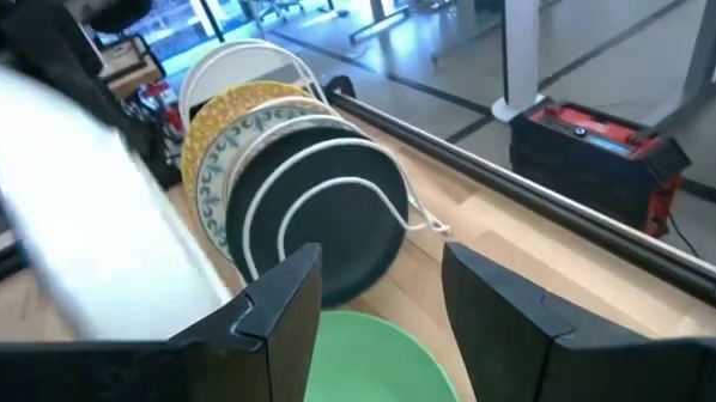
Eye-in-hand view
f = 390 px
What's the camera depth reading for the point at (489, 349), in inches? Just the number.
Answer: 3.1
Determine whether the point at (596, 297) or the point at (484, 394) is closer to the camera.
Answer: point at (484, 394)
What distance separates the point at (592, 34) from the camera, in inches? Just the number.
Answer: 97.3
What is the distance between the point at (596, 297) and the point at (489, 349), measured point to point, in inches? Just the number.
Answer: 13.6
distance camera the point at (20, 327)
Answer in inches. Just the number.
Answer: 21.9
What is the Euclidean distance between the point at (396, 339) and the point at (201, 214), in inches? Just the number.
Answer: 8.4
